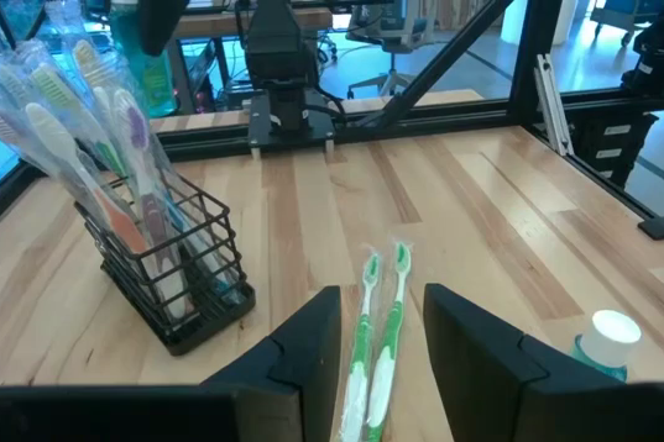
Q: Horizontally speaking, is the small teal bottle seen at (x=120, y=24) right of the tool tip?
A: No.
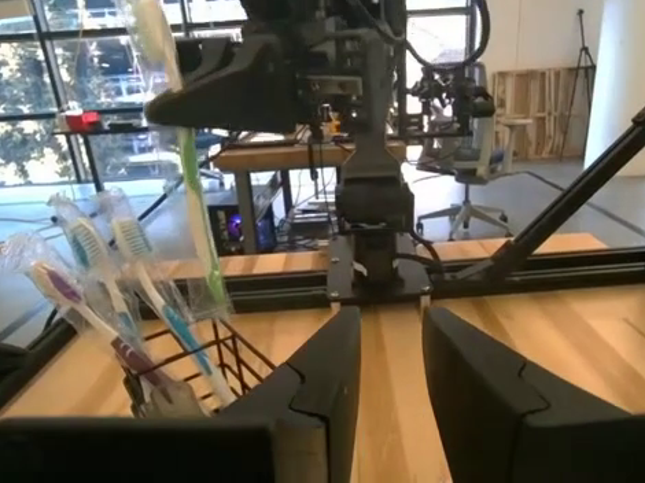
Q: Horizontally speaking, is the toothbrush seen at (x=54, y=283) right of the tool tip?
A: No.
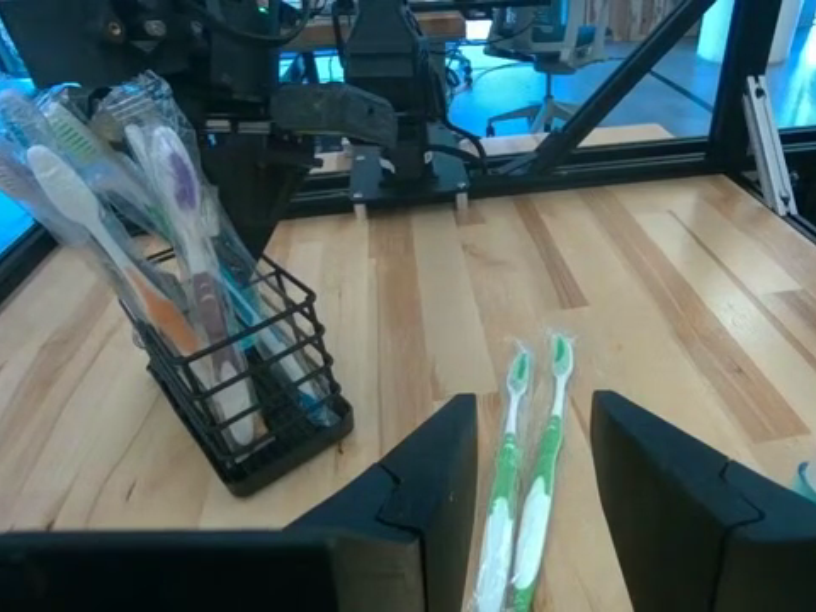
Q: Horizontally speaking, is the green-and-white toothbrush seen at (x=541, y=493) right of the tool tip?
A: Yes.
